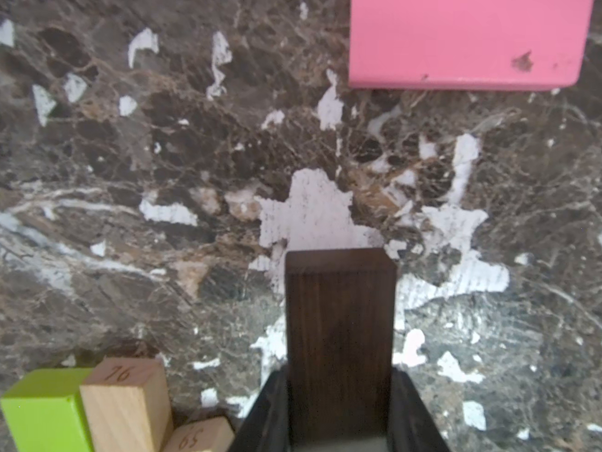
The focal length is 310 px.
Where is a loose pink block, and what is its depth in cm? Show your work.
Position in the image: (471, 18)
Edges: (350, 19), (590, 20)
Apparent span = √((590 − 350)² + (20 − 19)²) = 240 px
Physical span ≈ 6.0 cm
Distance from the camera = focal length × physical span ÷ apparent span = 310 × 6.0 ÷ 240 = 7.8 cm
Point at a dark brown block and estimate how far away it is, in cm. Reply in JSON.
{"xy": [339, 319], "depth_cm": 7.9}
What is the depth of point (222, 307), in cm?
12.0
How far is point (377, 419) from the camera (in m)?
0.09
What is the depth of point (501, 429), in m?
0.13
